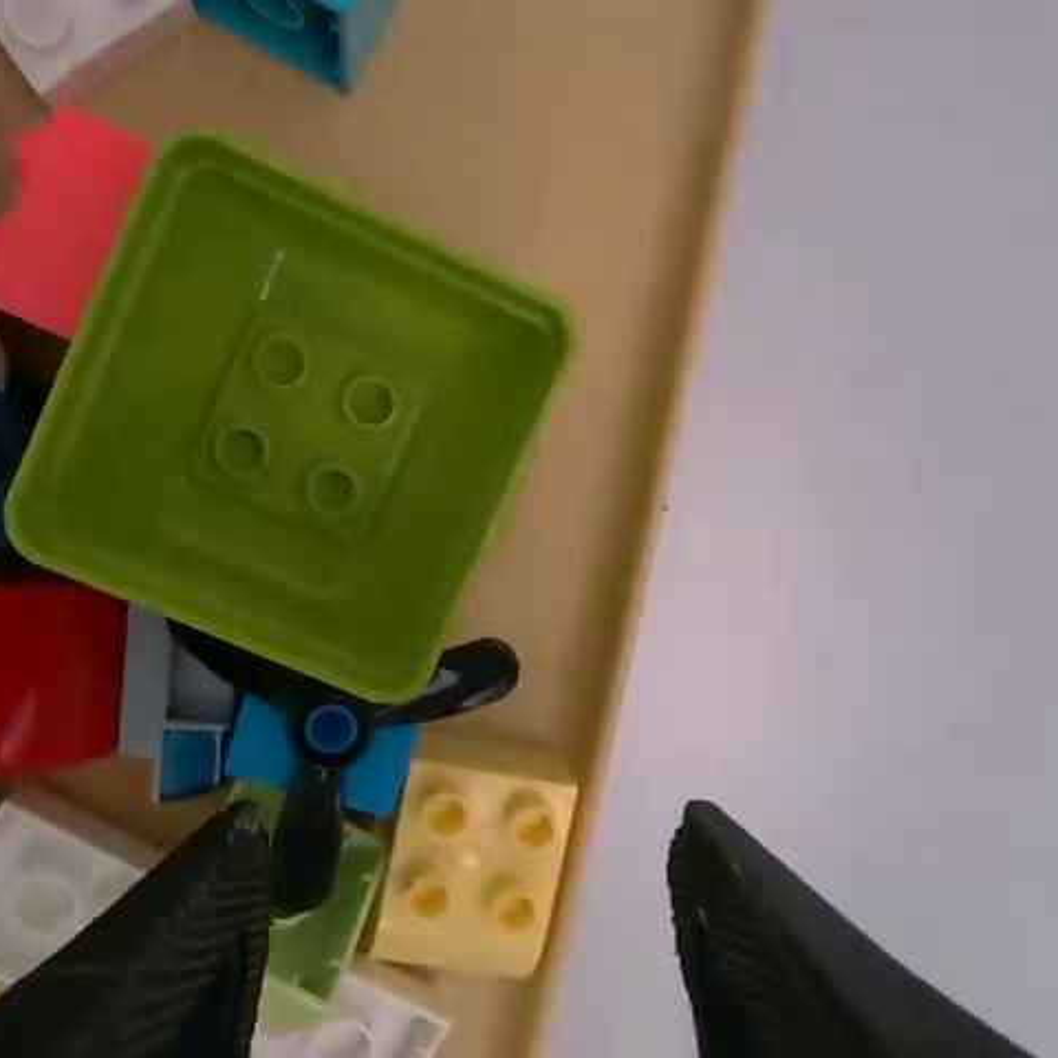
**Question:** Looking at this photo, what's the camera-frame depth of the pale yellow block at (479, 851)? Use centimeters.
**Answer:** 16.1

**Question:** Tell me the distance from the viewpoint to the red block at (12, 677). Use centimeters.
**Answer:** 14.1

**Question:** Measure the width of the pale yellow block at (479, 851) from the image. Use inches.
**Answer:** 1.3

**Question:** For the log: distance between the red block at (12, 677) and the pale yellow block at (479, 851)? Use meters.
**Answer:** 0.088

